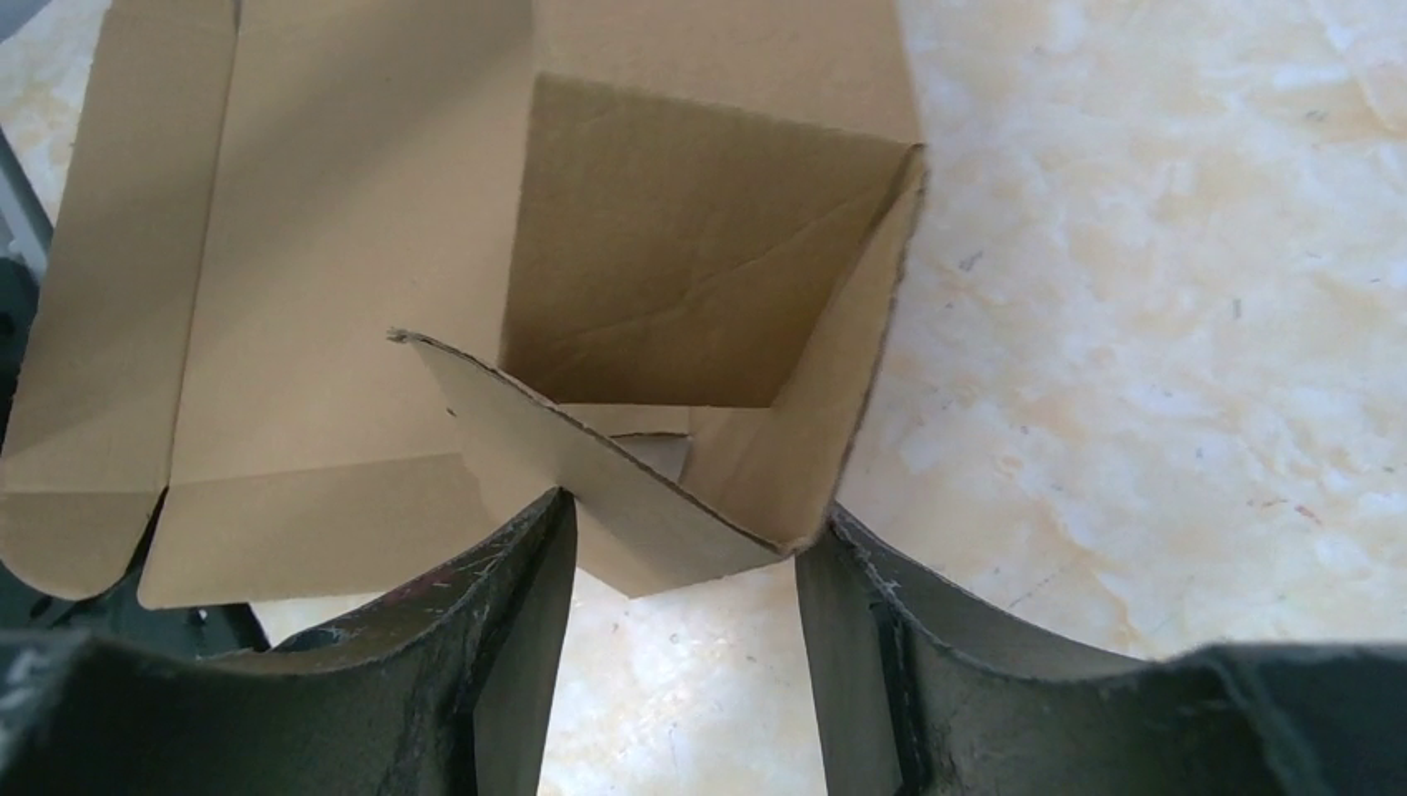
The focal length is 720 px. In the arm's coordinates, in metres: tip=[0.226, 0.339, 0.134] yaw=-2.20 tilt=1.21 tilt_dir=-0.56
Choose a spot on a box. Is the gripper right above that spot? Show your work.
Box: at (588, 186)
Spot straight below the gripper: (684, 501)
Error right in the picture ≈ -0.005 m
Error up in the picture ≈ 0.041 m
Picture right, in the arm's axes = (cos(yaw), sin(yaw)) = (cos(-2.20), sin(-2.20)) = (-0.589, -0.808)
Picture up, in the arm's axes = (-sin(yaw), cos(yaw)) = (0.808, -0.589)
Move = error right * picture right + error up * picture up = -0.005 * (-0.589, -0.808) + 0.041 * (0.808, -0.589) = (0.036, -0.020) m
Goal = tip + move = (0.226, 0.339) + (0.036, -0.020) = (0.262, 0.319) m
Length of the move = sqrt(0.036^2 + (-0.020)^2) = 0.041 m
Lined up (within 0.02 m)? 0.041 >= 0.02, so no
